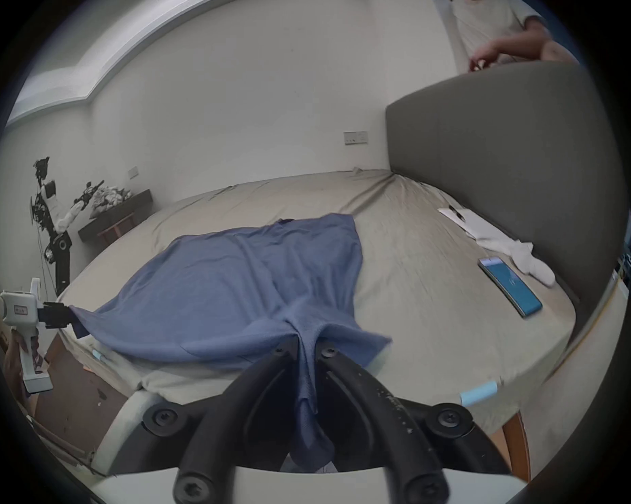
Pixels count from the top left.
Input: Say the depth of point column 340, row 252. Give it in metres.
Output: Roughly 0.379 metres from the viewpoint.
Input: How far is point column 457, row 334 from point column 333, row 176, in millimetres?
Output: About 1175 millimetres apart.
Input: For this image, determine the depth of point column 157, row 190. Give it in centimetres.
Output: I'd say 142.9 centimetres.
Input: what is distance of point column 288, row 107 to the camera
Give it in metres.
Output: I'd estimate 1.147 metres.
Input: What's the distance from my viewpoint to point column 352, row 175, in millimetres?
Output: The camera is 1163 millimetres from point column 352, row 175.
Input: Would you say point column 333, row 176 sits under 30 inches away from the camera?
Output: no
